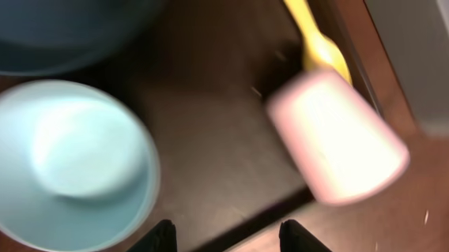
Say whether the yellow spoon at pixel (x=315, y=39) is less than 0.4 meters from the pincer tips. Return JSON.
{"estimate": true}
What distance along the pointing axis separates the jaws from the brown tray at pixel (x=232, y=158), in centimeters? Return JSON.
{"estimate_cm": 12.7}
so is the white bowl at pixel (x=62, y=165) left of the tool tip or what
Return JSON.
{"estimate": true}
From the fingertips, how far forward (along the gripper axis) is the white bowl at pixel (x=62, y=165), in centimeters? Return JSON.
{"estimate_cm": 10.5}
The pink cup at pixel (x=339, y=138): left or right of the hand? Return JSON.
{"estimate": "right"}
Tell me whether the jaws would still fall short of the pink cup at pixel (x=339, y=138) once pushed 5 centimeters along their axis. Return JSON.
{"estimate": true}
